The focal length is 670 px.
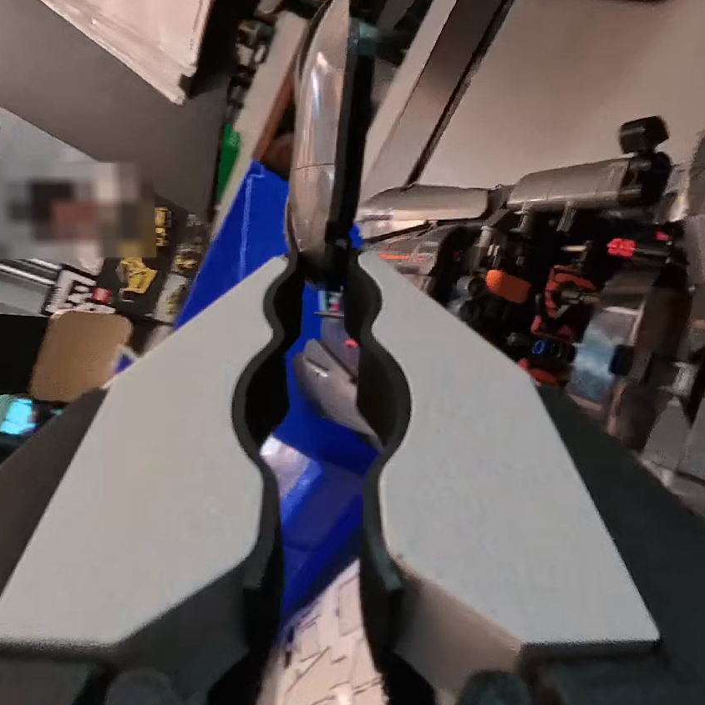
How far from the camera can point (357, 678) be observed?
32.5 centimetres

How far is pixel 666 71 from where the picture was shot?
26.8cm

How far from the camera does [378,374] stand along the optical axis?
0.102 m

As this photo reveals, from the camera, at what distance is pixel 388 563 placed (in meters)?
0.072

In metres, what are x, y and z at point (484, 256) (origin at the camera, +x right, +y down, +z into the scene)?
(0.045, -0.035, 0.235)

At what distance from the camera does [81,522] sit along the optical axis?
7.4 centimetres

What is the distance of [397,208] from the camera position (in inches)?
12.08

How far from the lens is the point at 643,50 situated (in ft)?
0.941

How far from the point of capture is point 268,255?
0.424 m

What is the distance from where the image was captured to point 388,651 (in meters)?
0.077
